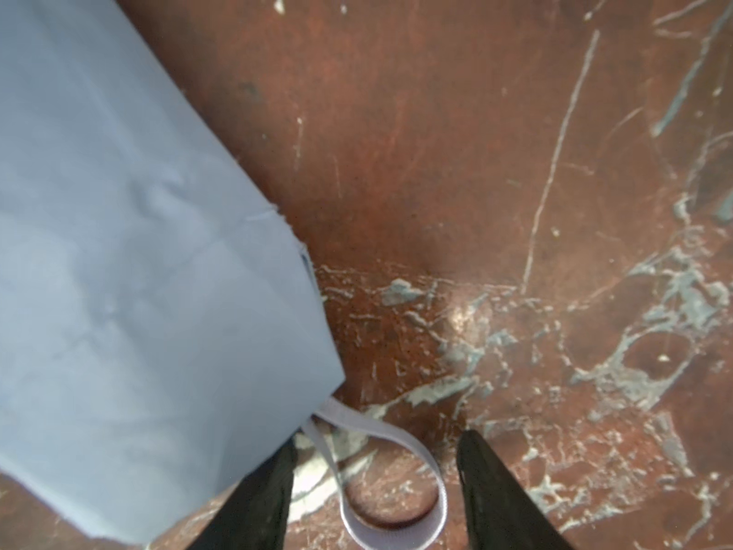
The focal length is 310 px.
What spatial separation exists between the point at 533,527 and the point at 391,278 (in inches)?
2.27

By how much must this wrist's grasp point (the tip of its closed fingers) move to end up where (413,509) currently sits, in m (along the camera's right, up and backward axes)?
(0.013, -0.026, -0.012)

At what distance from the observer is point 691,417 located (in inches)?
3.92

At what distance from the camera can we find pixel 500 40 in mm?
70

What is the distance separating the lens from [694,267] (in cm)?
8.6

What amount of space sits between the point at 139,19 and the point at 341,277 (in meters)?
0.07

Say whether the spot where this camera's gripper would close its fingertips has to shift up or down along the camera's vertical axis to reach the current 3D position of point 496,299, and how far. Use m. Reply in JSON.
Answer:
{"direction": "up", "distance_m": 0.043}

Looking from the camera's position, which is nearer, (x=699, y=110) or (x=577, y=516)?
(x=699, y=110)

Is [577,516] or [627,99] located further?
[577,516]

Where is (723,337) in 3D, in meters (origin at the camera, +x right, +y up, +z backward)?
(0.110, -0.018, -0.092)

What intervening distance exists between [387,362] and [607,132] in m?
0.08

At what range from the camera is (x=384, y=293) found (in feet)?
0.28

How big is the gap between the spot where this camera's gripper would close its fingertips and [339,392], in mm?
20

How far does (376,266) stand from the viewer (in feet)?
0.28

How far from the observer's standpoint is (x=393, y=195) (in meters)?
0.08

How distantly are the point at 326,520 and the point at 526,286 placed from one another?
0.324 feet

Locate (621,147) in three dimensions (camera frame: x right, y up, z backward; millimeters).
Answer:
(66, 31, -77)

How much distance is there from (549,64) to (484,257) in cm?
4.6

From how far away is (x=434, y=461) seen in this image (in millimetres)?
102

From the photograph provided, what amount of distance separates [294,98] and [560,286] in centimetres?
8.5

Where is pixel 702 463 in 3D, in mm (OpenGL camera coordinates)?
(118, -61, -105)

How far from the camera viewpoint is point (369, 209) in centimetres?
8.0

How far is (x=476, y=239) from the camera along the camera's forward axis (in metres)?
0.08

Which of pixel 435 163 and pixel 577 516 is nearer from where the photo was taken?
pixel 435 163

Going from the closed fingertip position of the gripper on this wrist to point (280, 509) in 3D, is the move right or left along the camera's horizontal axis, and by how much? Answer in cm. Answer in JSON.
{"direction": "left", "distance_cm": 2.7}
